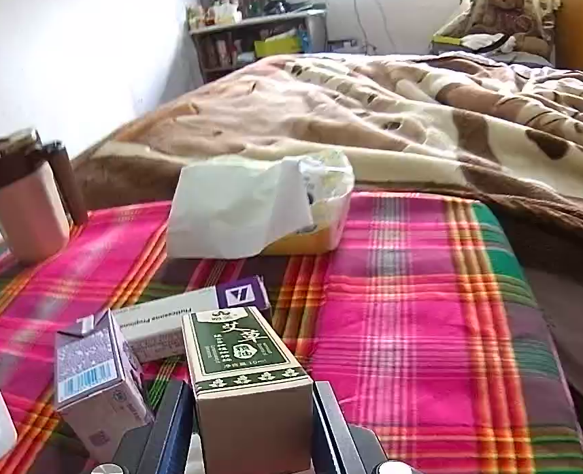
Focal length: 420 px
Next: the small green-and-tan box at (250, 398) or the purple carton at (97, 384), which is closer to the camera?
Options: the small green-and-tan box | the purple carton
the small green-and-tan box
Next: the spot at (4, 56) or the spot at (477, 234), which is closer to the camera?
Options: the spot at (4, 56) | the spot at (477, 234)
the spot at (477, 234)
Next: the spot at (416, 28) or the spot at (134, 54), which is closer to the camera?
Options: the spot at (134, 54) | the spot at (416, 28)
the spot at (134, 54)
